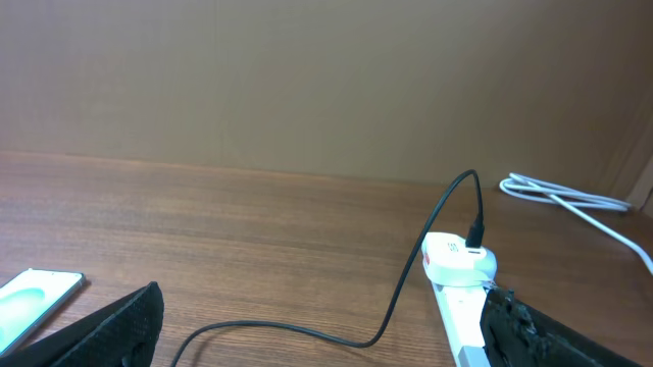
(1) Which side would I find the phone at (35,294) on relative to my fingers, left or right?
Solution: left
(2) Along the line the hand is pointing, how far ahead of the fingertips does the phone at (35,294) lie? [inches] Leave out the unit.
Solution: 7
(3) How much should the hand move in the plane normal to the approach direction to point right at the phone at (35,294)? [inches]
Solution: left 11 / down 6
